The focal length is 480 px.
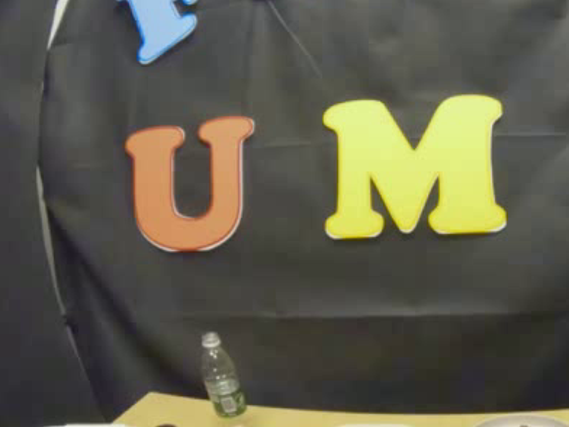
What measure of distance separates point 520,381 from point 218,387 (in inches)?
23.23

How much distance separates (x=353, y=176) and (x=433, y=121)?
0.657ft

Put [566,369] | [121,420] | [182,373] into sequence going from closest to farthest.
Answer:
1. [566,369]
2. [121,420]
3. [182,373]

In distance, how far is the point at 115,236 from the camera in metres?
1.058

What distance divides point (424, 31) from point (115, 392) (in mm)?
1220

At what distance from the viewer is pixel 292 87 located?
95.7 centimetres

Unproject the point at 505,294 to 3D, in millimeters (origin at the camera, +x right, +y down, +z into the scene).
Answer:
(416, 175, 795)

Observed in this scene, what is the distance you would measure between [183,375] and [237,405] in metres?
0.314

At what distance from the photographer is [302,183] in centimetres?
94.4

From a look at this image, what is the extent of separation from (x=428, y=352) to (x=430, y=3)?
82.7cm

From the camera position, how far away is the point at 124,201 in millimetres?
1048

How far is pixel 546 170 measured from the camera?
780 mm

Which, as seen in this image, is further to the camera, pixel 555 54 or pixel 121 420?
pixel 121 420

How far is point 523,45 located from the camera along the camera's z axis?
0.808m

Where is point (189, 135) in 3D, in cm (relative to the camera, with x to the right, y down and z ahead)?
(-22.3, -19.1, 100.8)

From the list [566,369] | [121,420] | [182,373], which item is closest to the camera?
[566,369]

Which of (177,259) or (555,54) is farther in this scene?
(177,259)

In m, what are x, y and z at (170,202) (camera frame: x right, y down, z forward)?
(-0.261, -0.032, 1.019)

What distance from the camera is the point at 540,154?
0.789 m

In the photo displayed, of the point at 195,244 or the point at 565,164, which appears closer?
the point at 565,164

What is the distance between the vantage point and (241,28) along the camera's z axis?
3.218 ft

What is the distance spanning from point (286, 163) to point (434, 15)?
1.521 ft

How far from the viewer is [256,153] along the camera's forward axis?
38.29 inches
